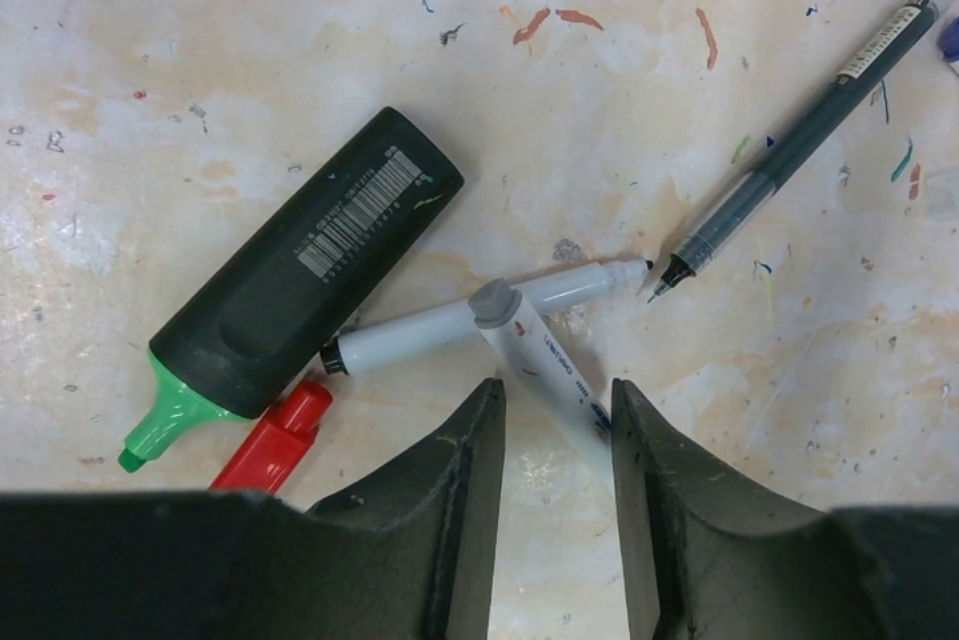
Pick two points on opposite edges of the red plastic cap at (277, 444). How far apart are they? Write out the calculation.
Real size ≈ 1.2 cm
Edge pixels: (255, 427), (298, 460)
Size in pixels = √((298 - 255)² + (460 - 427)²) = 54 px
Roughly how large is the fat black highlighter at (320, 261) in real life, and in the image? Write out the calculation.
Real size ≈ 9.8 cm
Edge pixels: (120, 466), (435, 145)
Size in pixels = √((435 - 120)² + (466 - 145)²) = 450 px
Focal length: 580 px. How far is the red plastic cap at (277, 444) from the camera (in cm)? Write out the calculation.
Depth = focal length · real size / size in pixels = 580 · 1.2 / 54 = 12.9 cm
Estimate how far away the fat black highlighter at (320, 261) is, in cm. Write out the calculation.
Depth = focal length · real size / size in pixels = 580 · 9.8 / 450 = 12.6 cm
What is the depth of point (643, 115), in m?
0.15
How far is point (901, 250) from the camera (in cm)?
17.4
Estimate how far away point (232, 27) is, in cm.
12.3
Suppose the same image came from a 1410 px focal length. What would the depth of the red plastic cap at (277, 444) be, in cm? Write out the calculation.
Depth = focal length · real size / size in pixels = 1410 · 1.2 / 54 = 31.3 cm
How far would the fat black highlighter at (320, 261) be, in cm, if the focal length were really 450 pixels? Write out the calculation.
Depth = focal length · real size / size in pixels = 450 · 9.8 / 450 = 9.8 cm
